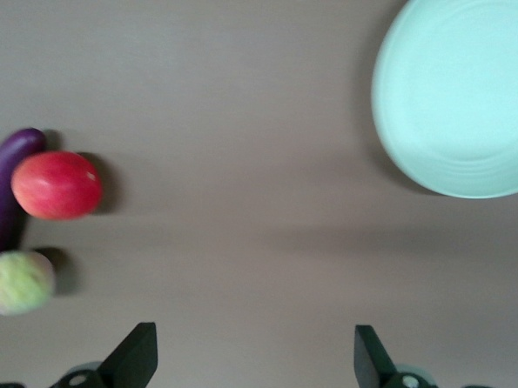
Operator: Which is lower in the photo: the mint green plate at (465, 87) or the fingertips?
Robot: In the photo, the fingertips appear lower than the mint green plate at (465, 87).
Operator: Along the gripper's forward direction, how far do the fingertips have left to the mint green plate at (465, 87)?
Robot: 19.5cm more.
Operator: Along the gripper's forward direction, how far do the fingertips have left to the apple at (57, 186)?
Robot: 19.0cm more.
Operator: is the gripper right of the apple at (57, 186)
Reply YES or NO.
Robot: YES
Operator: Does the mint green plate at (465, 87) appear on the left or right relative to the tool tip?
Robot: Right, I think.
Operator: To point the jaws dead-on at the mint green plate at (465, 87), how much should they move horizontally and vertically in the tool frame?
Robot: It's 20.1cm right and 16.3cm up in the gripper's frame.
